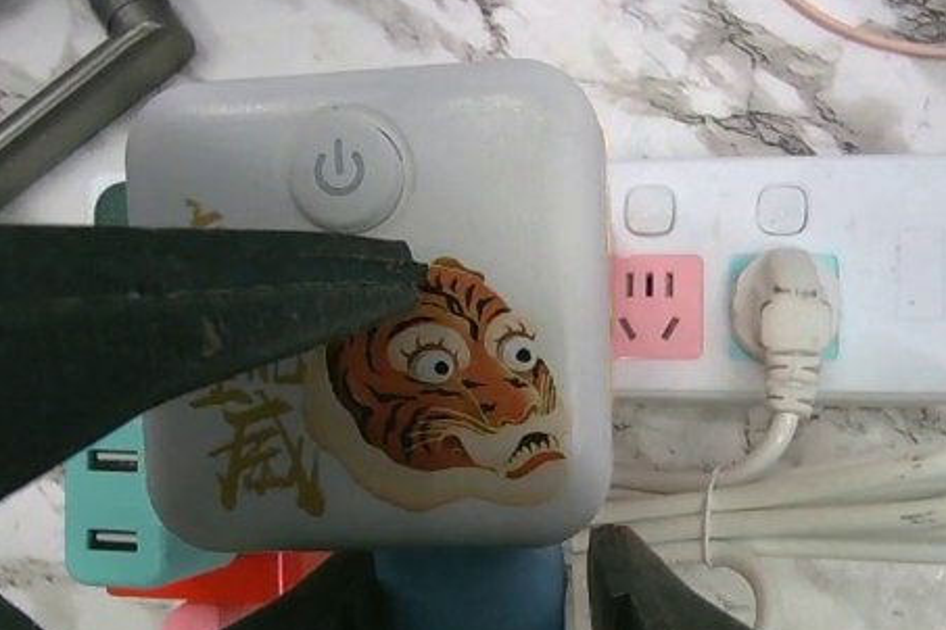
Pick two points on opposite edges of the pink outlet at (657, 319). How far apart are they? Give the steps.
Actual size ≈ 3.3 cm
Edges: (657, 255), (657, 359)
Size in the image = 359 - 255 = 104 px
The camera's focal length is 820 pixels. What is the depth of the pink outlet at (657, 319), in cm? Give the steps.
Distance = focal length × actual size / size in the image = 820 × 3.3 / 104 = 26.0 cm
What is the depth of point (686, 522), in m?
0.248
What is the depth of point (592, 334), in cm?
9.5
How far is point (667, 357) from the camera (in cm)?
26.1
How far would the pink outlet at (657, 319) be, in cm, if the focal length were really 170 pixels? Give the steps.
Distance = focal length × actual size / size in the image = 170 × 3.3 / 104 = 5.4 cm
